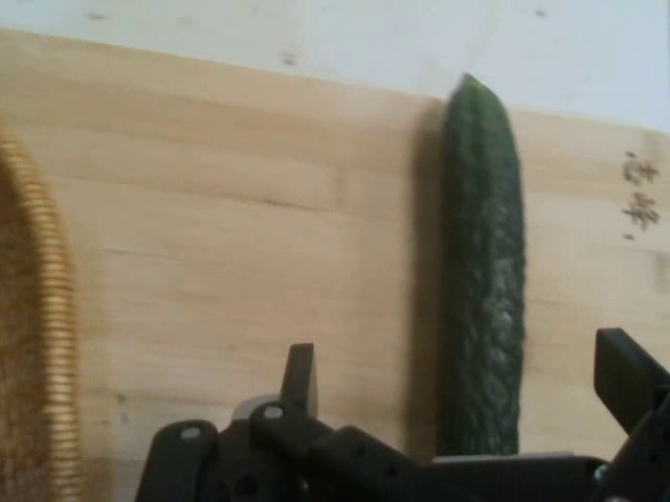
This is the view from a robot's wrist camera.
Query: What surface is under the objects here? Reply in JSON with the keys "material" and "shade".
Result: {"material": "wood", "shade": "light"}
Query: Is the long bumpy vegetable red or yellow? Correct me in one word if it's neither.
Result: Green
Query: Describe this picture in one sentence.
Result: A robot gripper is positioned over a dark green cucumber on a light wooden board, with the edge of a woven basket at the left.
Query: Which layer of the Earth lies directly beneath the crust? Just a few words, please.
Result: The mantle
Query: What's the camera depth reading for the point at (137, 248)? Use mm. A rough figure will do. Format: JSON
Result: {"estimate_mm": 270}
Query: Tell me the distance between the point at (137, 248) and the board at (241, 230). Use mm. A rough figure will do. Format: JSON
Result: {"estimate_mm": 44}
